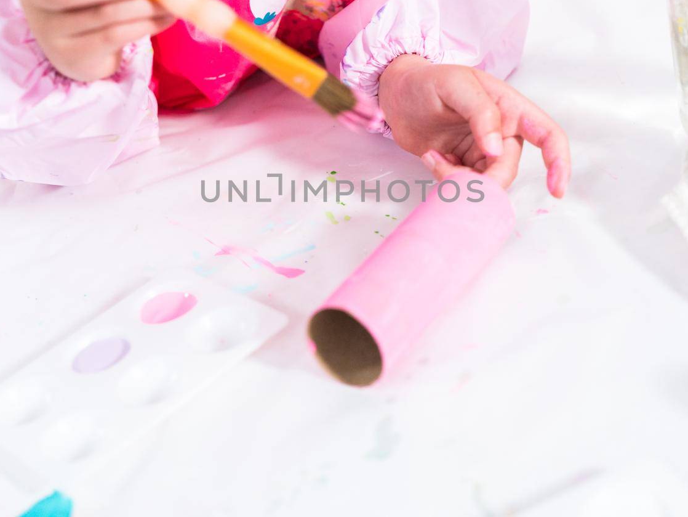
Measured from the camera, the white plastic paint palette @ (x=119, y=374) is 51.3 cm away.
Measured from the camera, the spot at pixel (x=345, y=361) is 51.1 cm away.
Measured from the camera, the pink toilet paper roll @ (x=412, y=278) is 50.1 cm away.
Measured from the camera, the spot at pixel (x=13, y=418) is 50.6 cm away.
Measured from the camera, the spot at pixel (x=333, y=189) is 63.7 cm away.
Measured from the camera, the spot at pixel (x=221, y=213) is 63.0 cm away.
